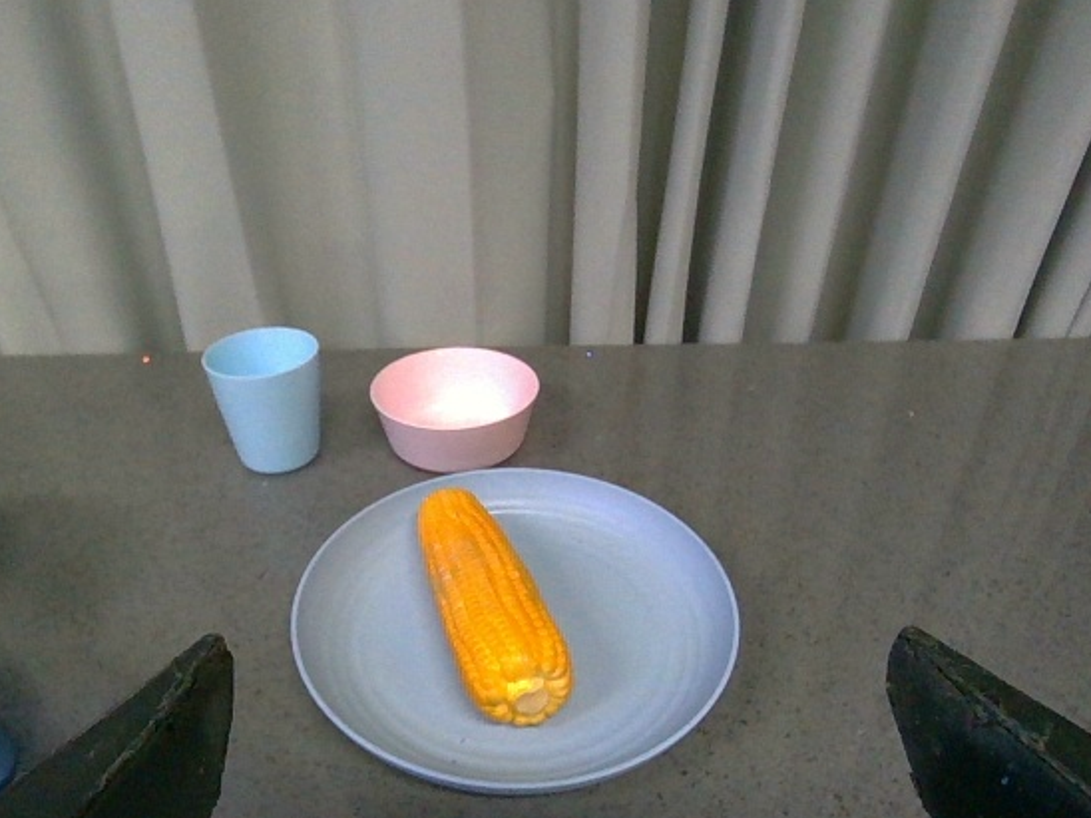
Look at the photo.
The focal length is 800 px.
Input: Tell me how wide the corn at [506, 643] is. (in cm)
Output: 4.8
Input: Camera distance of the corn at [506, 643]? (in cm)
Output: 35.1
